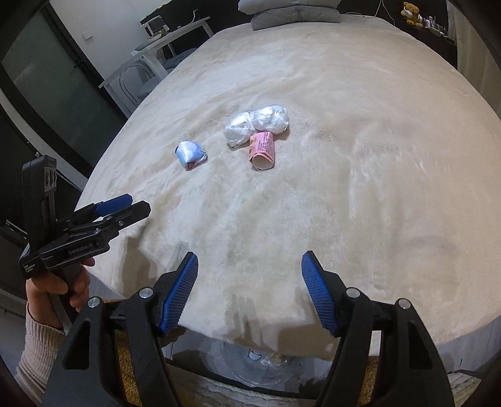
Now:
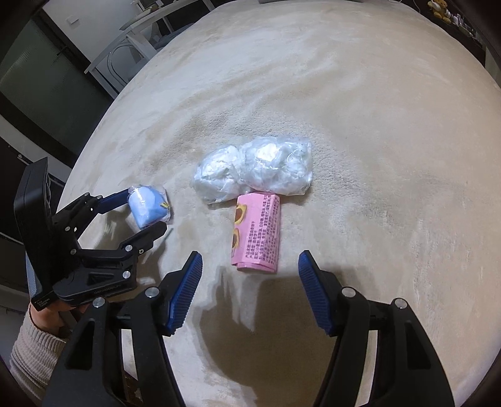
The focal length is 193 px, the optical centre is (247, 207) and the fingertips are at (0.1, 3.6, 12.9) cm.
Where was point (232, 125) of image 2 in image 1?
[243, 108]
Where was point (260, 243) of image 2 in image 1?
[264, 147]
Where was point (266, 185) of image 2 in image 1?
[265, 126]
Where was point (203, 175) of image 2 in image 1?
[231, 126]
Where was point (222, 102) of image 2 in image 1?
[236, 97]
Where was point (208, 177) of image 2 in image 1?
[234, 126]
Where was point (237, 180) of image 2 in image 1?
[249, 128]
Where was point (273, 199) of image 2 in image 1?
[269, 133]
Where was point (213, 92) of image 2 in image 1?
[229, 94]
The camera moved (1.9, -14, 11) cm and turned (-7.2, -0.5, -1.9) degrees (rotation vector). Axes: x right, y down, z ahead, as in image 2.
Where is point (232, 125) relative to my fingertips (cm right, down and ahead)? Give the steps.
Match in image 1: (243, 108)
Lens distortion: too large to triangulate
Estimated depth ≈ 20.0 cm
Right of the camera ≈ -1.7 cm
Down from the camera ≈ -9.2 cm
From the fingertips = (right, down, depth) - fingertips = (-1.7, -9.2, 20.0) - (0.1, 3.6, 12.9) = (-1.8, -12.8, 7.1) cm
Would the fingertips close on that exact spot? no
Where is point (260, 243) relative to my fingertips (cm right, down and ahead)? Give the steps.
Match in image 1: (264, 147)
Lens distortion: small
Corrected for the turn = (264, 147) rotated by (7.2, 0.5, 1.9) degrees = (269, 120)
Disparity in y = 120 - 243 = -123 px
Pixels from centre = 120 - 207 = -87 px
Depth = (focal length * move down - pixels from centre * move ahead) / disparity = (193 * (-14) - (-87) * 11) / (-123) = (-2702 - (-957)) / (-123) = -1745 / (-123) = 14.2 cm
Right of the camera = (x - centre x) * depth / focal length = (260 - 247) * 14.2 / 193 = 1.0 cm
Down from the camera = (y - centre y) * depth / focal length = (243 - 207) * 14.2 / 193 = 2.6 cm
From the fingertips = (right, down, depth) - fingertips = (1.0, 2.6, 14.2) - (0.1, 3.6, 12.9) = (0.9, -1.0, 1.3) cm
Would the fingertips close on that exact spot? maybe
